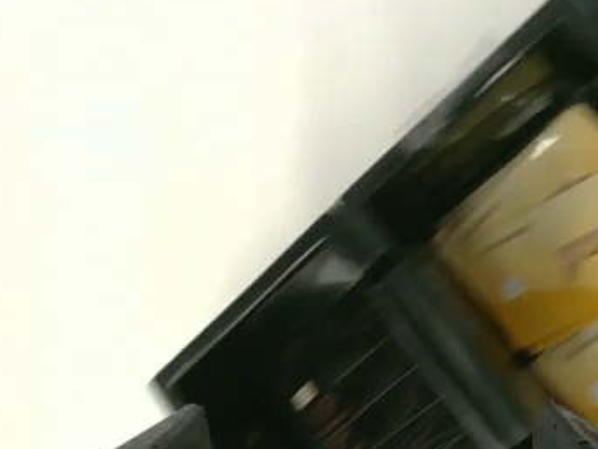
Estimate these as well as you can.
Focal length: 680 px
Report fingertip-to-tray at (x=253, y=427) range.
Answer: Approx. 7.7 in.
